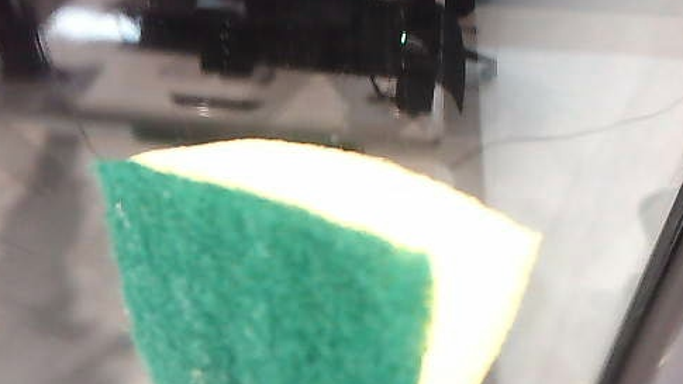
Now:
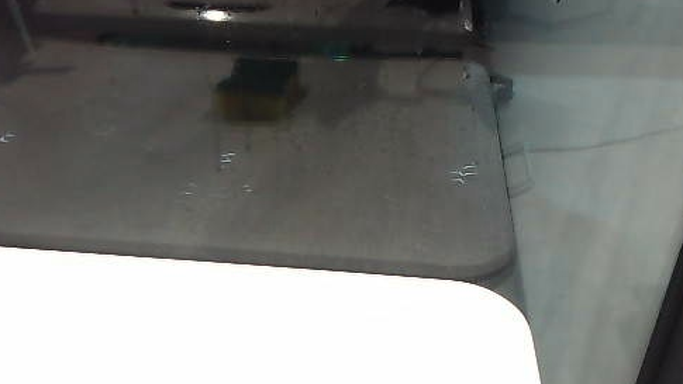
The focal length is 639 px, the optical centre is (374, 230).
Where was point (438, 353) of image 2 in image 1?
out of view
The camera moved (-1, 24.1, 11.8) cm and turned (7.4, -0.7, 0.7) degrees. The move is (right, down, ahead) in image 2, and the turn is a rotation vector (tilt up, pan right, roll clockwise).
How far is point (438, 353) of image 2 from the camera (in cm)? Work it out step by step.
Match in image 1: out of view, so can't triangulate
Depth by eye ≈ 36.2 cm
